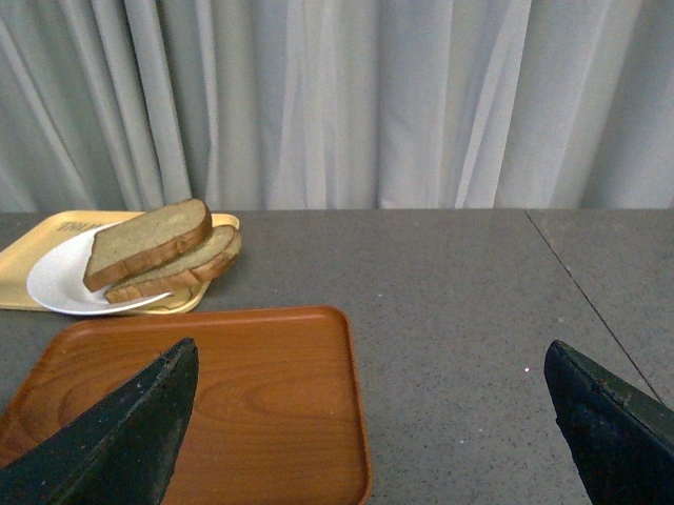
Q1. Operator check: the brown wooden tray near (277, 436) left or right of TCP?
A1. left

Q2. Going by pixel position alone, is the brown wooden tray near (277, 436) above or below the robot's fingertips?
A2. below

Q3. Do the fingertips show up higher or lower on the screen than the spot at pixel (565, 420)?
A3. higher

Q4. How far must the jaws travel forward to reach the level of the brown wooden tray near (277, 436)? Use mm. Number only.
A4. 148

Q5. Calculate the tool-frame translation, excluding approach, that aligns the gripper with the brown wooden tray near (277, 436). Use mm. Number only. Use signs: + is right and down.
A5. -58, 230

